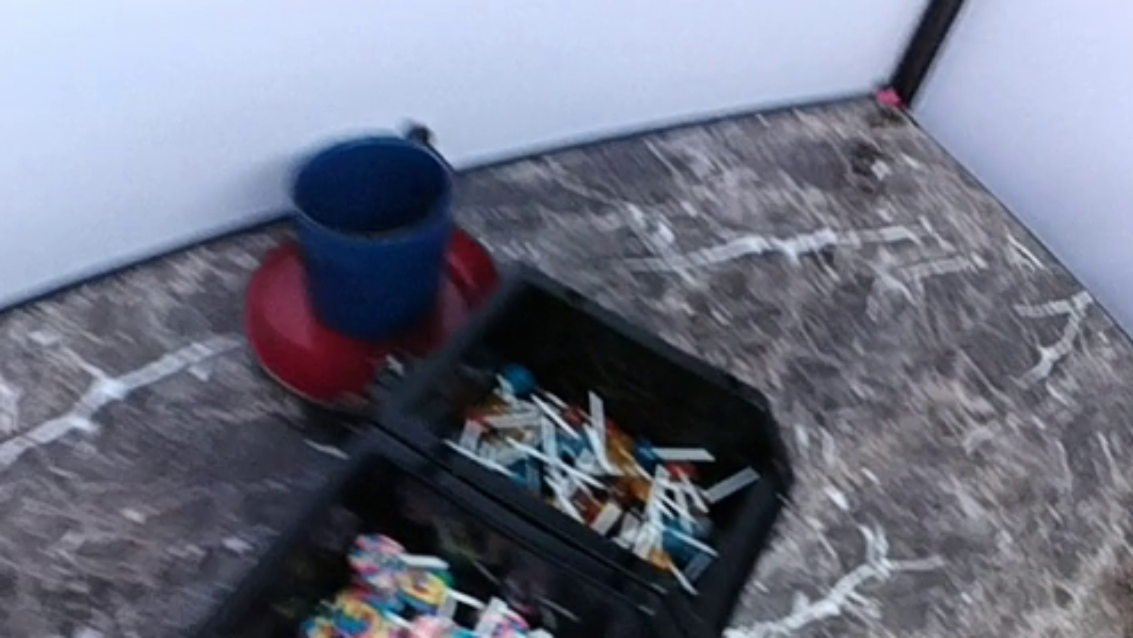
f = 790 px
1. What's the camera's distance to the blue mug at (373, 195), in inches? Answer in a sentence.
From where the picture was taken, the blue mug at (373, 195) is about 16.8 in away.
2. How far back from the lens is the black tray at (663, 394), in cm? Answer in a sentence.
The black tray at (663, 394) has a depth from the camera of 39.8 cm.
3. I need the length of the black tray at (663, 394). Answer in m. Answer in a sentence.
The longest visible dimension of the black tray at (663, 394) is 0.177 m.
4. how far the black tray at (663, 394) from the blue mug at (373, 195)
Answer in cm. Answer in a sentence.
distance from the black tray at (663, 394) to the blue mug at (373, 195) is roughly 19.9 cm
